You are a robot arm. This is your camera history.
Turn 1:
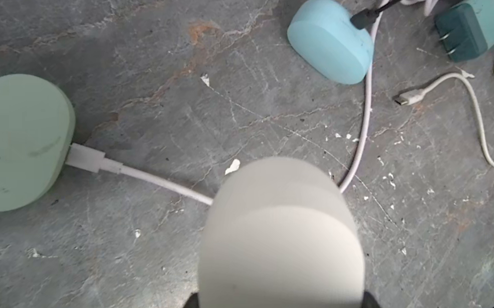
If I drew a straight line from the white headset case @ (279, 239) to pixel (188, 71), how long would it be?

about 150 millimeters

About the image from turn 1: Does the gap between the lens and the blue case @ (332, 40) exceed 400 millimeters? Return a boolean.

false

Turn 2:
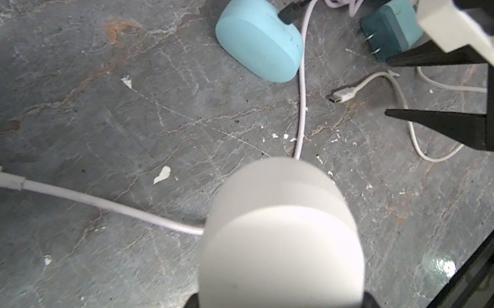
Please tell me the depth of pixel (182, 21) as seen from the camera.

about 211 millimeters

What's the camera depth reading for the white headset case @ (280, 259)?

about 78 millimeters

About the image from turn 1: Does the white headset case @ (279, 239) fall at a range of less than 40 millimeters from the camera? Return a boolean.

false

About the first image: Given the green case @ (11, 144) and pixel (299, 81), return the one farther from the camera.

pixel (299, 81)

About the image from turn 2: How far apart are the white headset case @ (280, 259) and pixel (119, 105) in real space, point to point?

about 148 millimeters

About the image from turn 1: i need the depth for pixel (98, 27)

about 191 millimeters

